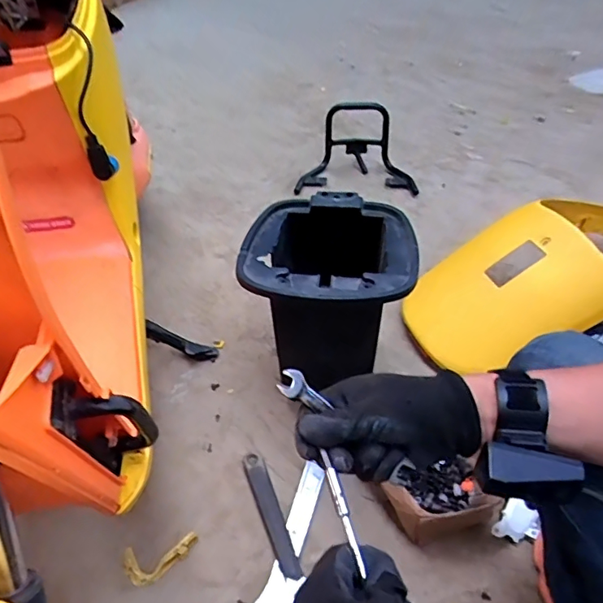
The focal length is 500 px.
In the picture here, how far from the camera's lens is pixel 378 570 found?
0.329 metres

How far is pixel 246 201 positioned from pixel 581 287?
2.772 ft

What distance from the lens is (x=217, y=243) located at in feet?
4.169

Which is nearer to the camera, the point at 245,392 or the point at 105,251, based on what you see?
the point at 105,251

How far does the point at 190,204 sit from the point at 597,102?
1.533m

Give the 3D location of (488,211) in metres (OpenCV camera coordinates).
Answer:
(0.498, -0.240, 1.346)

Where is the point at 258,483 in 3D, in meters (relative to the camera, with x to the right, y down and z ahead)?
(-0.069, 0.294, 0.812)

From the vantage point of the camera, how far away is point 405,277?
0.650 m

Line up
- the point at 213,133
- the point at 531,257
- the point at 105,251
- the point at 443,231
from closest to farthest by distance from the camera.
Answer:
the point at 105,251 → the point at 531,257 → the point at 443,231 → the point at 213,133

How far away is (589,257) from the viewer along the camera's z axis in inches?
36.53

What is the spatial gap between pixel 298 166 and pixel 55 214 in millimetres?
865

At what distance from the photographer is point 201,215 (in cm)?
135.6

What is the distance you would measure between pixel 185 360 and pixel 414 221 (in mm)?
699

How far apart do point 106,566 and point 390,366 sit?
59.3cm

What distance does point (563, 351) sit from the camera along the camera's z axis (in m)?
0.468

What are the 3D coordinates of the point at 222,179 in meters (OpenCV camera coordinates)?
(-0.233, -0.359, 1.480)

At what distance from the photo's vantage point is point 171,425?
0.909m

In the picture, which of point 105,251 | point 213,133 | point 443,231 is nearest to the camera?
point 105,251

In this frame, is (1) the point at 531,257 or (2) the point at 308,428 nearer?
(2) the point at 308,428

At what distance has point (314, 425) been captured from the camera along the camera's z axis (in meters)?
0.381

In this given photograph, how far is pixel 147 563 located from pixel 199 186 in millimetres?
1021

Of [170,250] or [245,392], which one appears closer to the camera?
[245,392]

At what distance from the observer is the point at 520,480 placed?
13.71 inches
